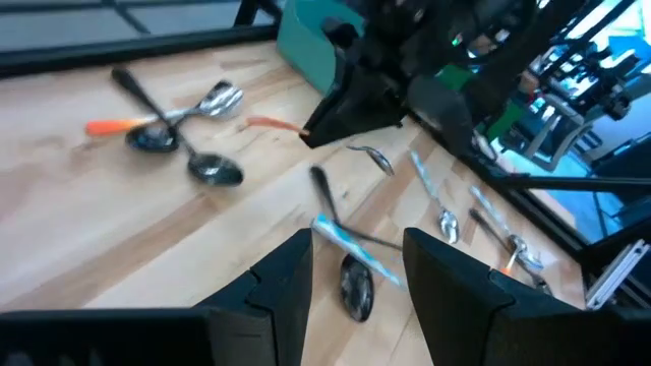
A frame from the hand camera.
In a 1x2 grid whose cells are indexed by decreasing x, which cell contains the orange handle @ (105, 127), column 1 or column 0?
column 1
Within the frame, could more equal-width items be lined up side by side to the left of the orange handle than to its right?
no
